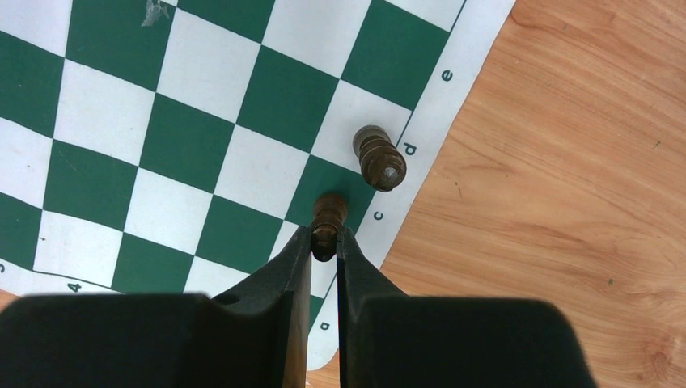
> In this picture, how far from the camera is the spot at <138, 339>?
Around 0.031 m
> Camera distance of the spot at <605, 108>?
Around 0.167 m
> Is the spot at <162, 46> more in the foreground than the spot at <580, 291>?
Yes
